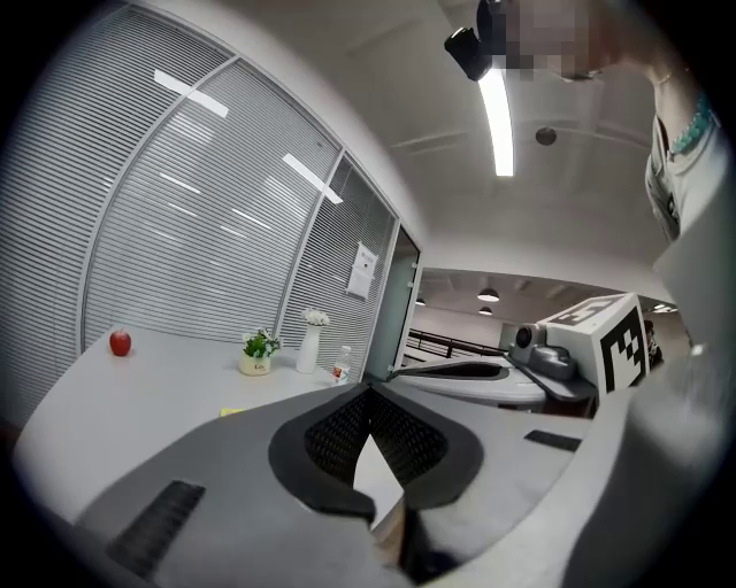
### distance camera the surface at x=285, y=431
The surface at x=285, y=431 sits about 5.1 centimetres away.

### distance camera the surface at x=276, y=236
The surface at x=276, y=236 sits about 100.2 centimetres away.

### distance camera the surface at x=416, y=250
The surface at x=416, y=250 sits about 287.5 centimetres away.

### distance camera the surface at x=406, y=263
The surface at x=406, y=263 sits about 290.6 centimetres away.

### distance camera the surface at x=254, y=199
The surface at x=254, y=199 sits about 84.2 centimetres away.

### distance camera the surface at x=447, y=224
The surface at x=447, y=224 sits about 287.7 centimetres away.

